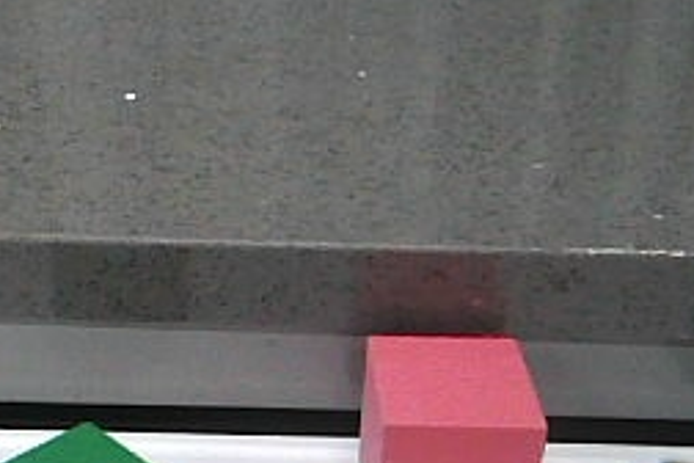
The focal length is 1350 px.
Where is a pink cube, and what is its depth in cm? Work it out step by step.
Position in the image: (455, 434)
Edges: (362, 445), (543, 445)
Apparent span = 543 − 362 = 181 px
Physical span ≈ 6.7 cm
Depth = focal length × physical span / apparent span = 1350 × 6.7 / 181 = 50.0 cm
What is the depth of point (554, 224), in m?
0.555
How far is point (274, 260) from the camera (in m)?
0.546
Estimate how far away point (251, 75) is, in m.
0.704
